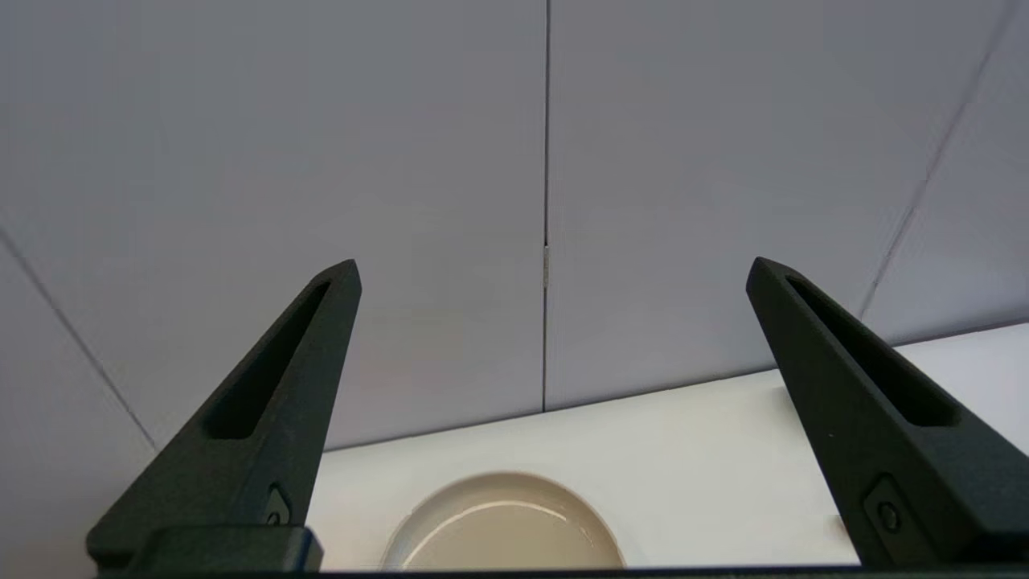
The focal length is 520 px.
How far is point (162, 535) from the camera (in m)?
0.059
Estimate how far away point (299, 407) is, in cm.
8.3
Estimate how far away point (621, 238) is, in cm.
47.6
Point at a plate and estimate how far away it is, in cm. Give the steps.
Location: (502, 526)
Endpoints: (402, 521), (601, 520)
Span in pixels = √((601 - 402)² + (521 - 520)²) = 199 px
Actual span ≈ 18.3 cm
Distance from the camera = focal length × actual span / span in pixels = 520 × 18.3 / 199 = 47.8 cm
